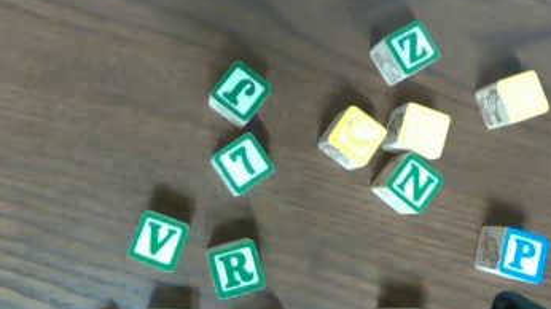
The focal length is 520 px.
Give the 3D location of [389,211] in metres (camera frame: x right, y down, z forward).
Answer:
(0.078, 0.039, 0.371)

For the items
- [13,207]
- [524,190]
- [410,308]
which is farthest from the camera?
[524,190]

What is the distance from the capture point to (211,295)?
345mm

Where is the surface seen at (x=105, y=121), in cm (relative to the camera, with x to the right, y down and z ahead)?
(-11.7, -2.2, 34.7)

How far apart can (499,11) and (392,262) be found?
8.10 inches

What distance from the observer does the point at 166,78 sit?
1.170ft

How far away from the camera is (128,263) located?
1.111 feet

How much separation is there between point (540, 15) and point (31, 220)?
401mm

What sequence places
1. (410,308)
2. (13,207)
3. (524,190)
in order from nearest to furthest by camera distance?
(13,207) → (410,308) → (524,190)

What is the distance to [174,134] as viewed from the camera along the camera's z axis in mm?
353

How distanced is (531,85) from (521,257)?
0.115 m

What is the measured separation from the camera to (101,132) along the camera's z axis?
1.133 ft

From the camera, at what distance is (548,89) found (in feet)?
1.318

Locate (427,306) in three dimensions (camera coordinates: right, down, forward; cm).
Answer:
(10.3, 10.4, 36.8)

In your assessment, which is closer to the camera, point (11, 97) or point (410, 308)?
point (11, 97)

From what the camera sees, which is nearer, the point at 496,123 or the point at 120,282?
the point at 120,282

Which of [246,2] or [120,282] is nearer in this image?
[120,282]

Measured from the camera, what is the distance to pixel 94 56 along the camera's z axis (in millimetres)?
350

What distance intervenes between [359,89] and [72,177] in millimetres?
210

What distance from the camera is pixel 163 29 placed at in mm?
360

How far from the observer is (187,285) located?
0.343 meters

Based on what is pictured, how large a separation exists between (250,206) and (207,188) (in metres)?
0.032

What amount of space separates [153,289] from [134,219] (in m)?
0.048
